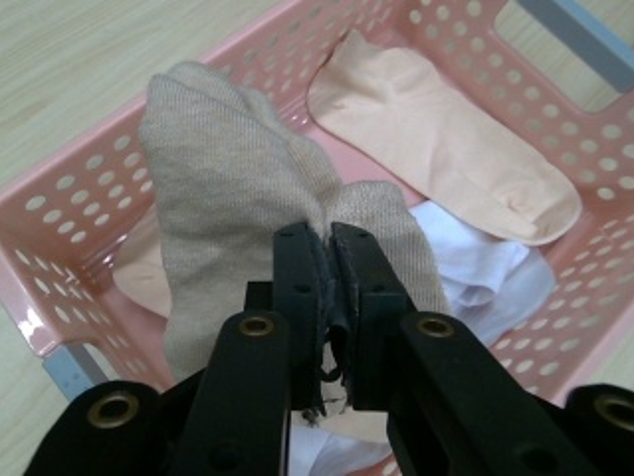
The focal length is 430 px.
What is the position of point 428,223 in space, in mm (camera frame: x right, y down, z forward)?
(68, -9, 269)

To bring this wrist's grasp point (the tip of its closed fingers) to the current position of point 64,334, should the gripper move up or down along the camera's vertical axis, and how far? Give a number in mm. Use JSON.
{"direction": "down", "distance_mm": 29}

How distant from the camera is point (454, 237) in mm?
268

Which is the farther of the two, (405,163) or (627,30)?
(627,30)

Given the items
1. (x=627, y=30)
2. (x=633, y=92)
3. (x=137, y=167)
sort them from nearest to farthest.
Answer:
(x=137, y=167), (x=633, y=92), (x=627, y=30)

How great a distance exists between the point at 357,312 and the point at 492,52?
25.2 centimetres

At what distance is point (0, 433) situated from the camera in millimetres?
209

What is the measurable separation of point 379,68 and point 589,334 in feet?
0.642

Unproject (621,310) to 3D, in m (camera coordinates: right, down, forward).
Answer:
(0.128, 0.031, 0.191)

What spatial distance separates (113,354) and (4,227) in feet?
0.231

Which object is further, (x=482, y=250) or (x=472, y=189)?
(x=472, y=189)

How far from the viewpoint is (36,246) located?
0.623ft

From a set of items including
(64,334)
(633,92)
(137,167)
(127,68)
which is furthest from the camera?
(127,68)

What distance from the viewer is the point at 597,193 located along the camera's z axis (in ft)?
0.926

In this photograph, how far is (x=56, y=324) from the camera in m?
0.154

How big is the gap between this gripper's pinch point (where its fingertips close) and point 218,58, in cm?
13.1

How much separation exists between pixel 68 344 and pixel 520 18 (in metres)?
0.376

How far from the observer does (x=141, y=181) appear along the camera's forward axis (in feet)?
0.736

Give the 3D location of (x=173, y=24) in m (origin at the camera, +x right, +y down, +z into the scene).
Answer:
(-0.100, -0.148, 0.290)

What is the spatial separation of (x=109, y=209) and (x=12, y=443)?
13.1cm

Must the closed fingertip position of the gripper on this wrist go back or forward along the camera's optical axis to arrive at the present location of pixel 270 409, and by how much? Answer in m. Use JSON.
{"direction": "back", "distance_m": 0.059}

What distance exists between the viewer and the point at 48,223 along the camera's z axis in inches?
7.51

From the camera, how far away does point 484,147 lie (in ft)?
0.958

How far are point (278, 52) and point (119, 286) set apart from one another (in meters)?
0.153

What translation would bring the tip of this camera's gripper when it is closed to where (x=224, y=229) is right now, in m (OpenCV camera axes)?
(-0.027, -0.010, 0.006)

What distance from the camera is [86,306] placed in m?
0.198

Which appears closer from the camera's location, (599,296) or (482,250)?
(599,296)
